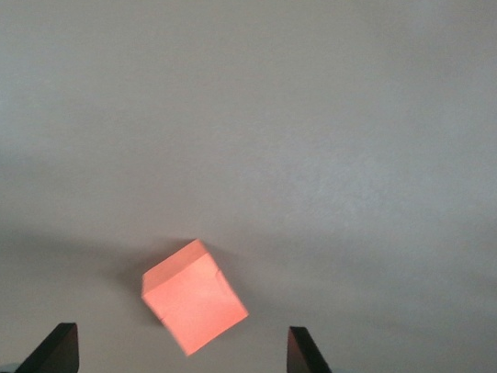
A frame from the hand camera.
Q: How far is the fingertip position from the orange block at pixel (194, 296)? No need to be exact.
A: 107 millimetres
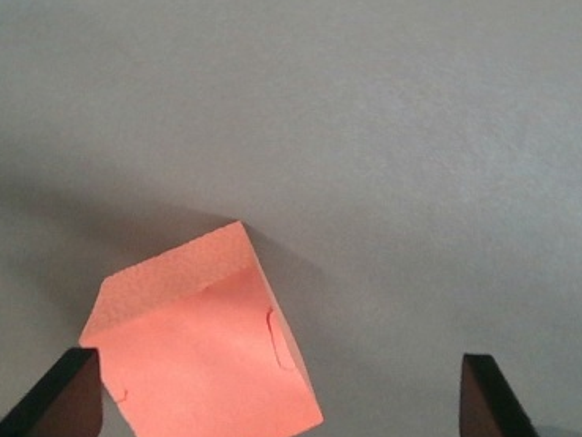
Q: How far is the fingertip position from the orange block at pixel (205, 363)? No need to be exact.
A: 39 millimetres
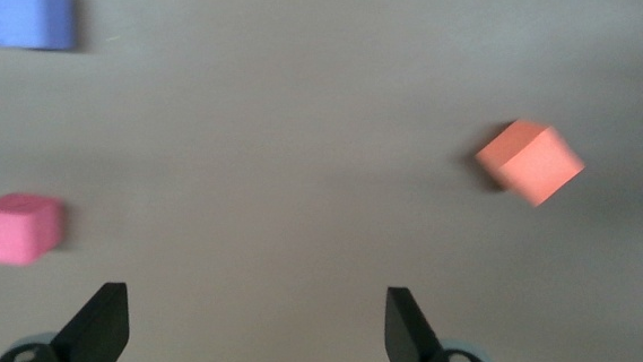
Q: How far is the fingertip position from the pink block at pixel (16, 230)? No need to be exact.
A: 419 millimetres
